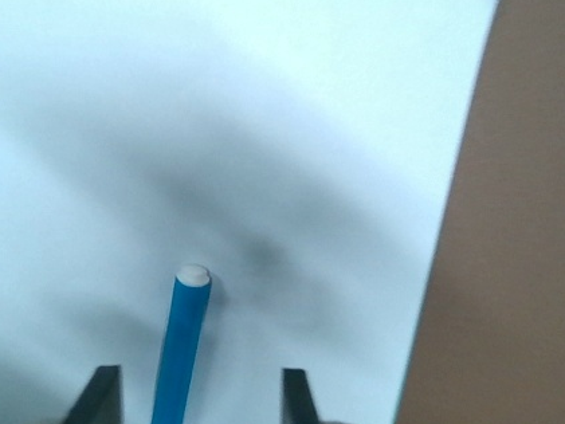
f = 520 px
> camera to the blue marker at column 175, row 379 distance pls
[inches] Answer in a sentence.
The distance from the camera to the blue marker at column 175, row 379 is 9 inches.
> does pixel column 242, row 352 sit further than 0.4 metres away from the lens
no
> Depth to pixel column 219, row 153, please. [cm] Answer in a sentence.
Looking through the camera, pixel column 219, row 153 is about 23 centimetres away.
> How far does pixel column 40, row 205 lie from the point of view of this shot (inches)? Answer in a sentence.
In this image, the depth of pixel column 40, row 205 is roughly 9 inches.
